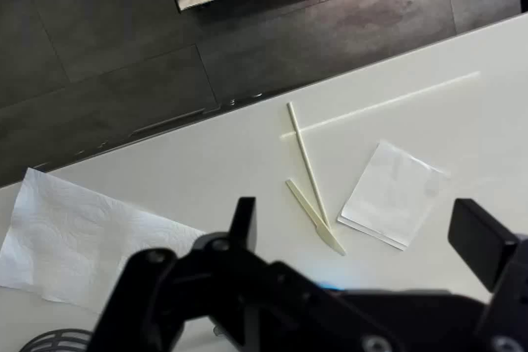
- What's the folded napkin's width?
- ~0.123 m.
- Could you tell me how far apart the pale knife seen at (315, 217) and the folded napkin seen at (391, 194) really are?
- ~0.119 m.
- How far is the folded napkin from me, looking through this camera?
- ~0.535 m.
